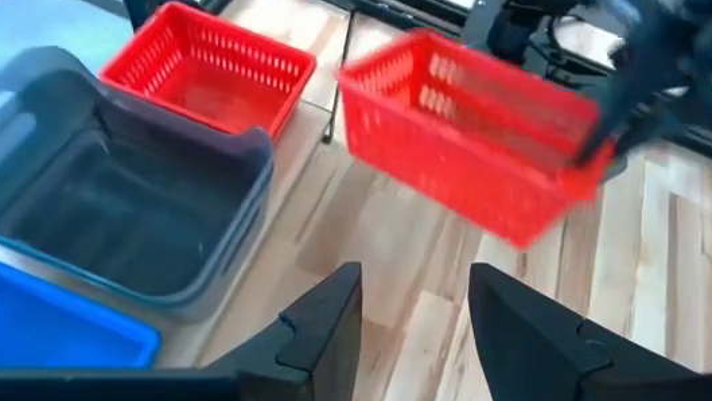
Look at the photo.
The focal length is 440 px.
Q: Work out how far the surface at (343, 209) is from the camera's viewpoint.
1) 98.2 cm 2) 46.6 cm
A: 2)
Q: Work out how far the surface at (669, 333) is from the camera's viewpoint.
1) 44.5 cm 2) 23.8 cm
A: 1)
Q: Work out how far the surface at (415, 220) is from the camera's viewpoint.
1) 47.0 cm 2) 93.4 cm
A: 1)
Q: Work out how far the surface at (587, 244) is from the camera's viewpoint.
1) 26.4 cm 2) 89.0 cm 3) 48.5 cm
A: 3)
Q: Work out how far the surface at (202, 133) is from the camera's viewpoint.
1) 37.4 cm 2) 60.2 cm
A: 1)
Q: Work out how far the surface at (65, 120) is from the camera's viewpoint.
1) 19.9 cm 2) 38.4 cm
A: 2)
